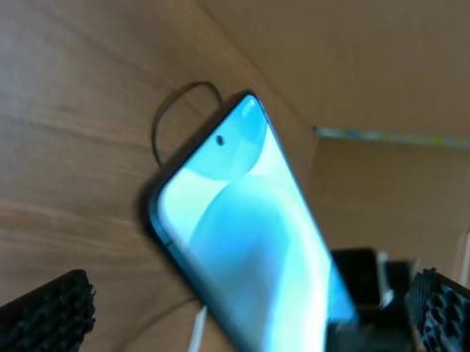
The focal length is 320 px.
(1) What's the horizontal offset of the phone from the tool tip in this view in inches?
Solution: Left: 0.2 inches
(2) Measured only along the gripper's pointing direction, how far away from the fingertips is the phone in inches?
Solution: About 0.6 inches
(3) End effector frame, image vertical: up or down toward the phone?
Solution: Up
